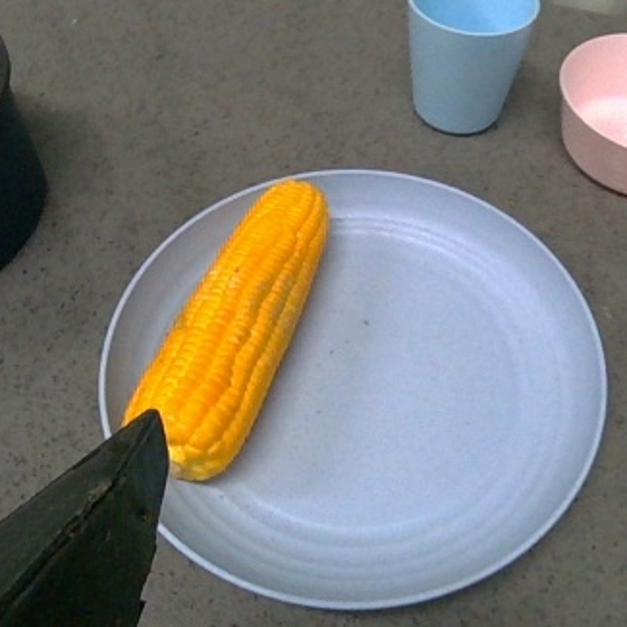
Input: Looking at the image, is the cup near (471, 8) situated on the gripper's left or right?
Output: Right.
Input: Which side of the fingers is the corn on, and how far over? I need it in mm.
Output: Left 86 mm.
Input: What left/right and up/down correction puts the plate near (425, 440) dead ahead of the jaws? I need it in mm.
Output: Left 0 mm, down 172 mm.
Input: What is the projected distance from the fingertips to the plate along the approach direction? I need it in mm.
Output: 180 mm.
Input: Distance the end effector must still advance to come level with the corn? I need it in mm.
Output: 163 mm.
